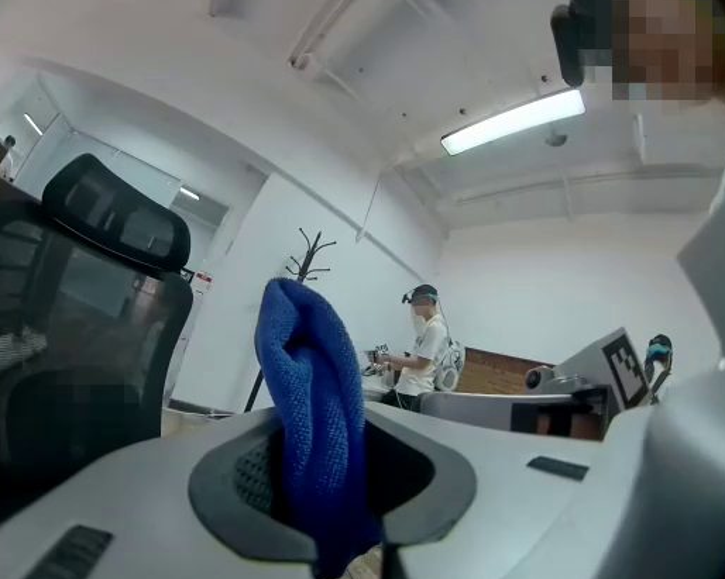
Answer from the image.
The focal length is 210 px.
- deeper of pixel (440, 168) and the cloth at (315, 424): Pixel (440, 168)
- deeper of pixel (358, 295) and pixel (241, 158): Pixel (358, 295)
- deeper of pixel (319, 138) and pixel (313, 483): Pixel (319, 138)
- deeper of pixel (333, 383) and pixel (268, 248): Pixel (268, 248)
